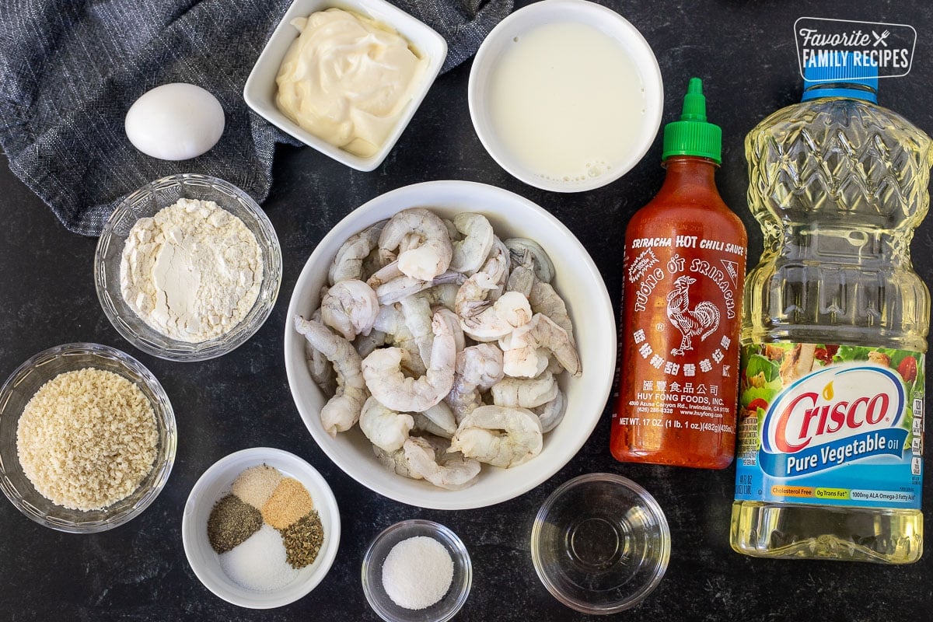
- What's the grasp width for the green bottle cap seen at [693, 129], in centimeters? Number only.
= 3.2
- need width of the white egg
Report lengths in centimeters. Number only.
= 4.4
- How wide is the sriracha bottle seen at [682, 309], for grasping purposes, in centimeters? Number only.
= 6.6
- Looking at the large white bowl of shrimp seen at [449, 346], how wide is it, in centimeters? Number only.
= 18.1
- How long do you think the sriracha bottle seen at [682, 309] is, in centimeters? Number only.
= 21.7
